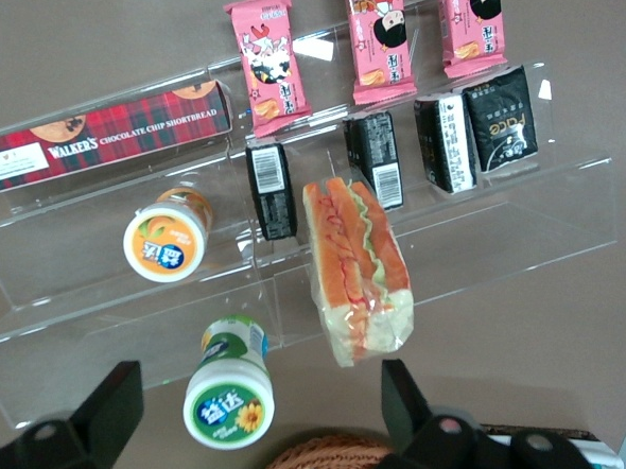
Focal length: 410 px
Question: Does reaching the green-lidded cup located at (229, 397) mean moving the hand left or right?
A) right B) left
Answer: B

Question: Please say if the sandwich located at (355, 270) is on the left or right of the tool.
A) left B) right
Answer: B

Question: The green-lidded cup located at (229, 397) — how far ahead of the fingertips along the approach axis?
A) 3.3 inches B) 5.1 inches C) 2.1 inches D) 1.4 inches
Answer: A

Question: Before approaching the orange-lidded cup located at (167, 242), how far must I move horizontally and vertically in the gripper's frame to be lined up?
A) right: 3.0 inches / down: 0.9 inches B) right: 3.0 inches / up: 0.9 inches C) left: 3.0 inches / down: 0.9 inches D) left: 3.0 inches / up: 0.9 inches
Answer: D

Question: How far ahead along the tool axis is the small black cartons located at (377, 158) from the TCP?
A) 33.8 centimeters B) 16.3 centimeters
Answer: B

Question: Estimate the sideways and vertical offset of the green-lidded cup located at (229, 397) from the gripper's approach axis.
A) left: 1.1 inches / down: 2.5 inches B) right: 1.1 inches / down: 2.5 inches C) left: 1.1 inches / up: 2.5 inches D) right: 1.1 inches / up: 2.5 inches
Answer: A

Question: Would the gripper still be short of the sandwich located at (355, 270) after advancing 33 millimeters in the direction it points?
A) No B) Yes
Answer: B

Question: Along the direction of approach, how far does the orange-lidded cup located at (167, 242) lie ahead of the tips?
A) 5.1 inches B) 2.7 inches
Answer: A

